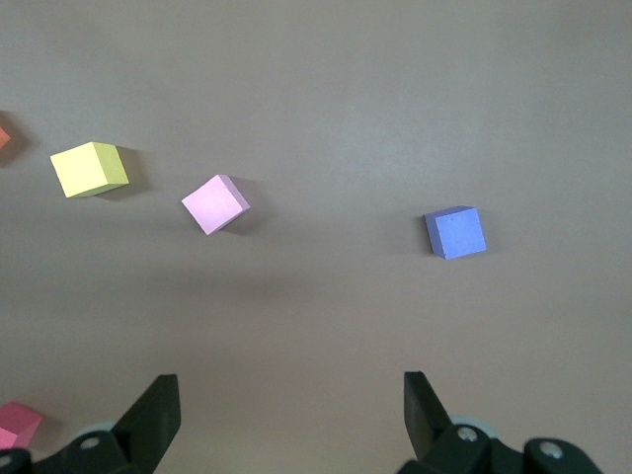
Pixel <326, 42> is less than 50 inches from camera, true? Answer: Yes
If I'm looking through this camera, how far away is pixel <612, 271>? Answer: Around 584 millimetres.
